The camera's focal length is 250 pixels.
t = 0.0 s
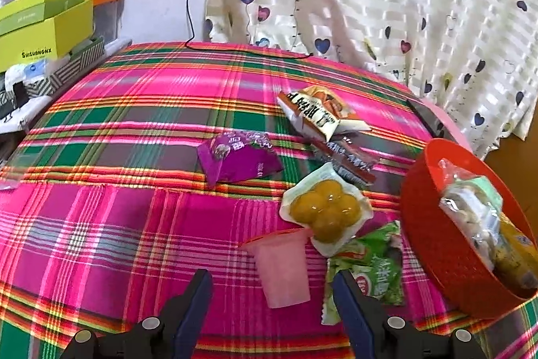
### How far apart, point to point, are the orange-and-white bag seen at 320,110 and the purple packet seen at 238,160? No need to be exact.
4 inches.

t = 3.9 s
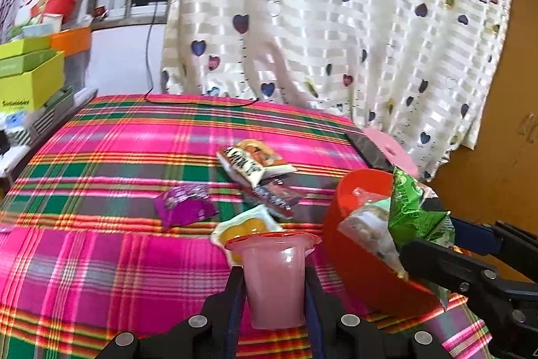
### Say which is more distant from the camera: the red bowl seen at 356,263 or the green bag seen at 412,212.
The red bowl.

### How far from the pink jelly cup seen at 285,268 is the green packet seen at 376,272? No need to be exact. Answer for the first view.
2 inches.

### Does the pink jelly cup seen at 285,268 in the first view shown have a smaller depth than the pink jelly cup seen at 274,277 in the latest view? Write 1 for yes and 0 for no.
0

